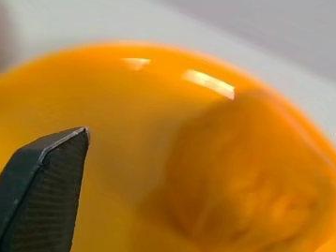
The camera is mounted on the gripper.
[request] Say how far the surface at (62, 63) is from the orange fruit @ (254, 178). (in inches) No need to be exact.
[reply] Close to 5 inches.
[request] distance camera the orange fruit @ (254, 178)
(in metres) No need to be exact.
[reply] I'd estimate 0.14 metres.
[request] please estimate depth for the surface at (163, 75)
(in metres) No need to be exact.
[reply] Roughly 0.22 metres.
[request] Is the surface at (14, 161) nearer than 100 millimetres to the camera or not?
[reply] yes
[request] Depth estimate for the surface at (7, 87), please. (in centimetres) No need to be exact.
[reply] Around 18 centimetres.
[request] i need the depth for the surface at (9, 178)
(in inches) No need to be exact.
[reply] Estimated at 3 inches.
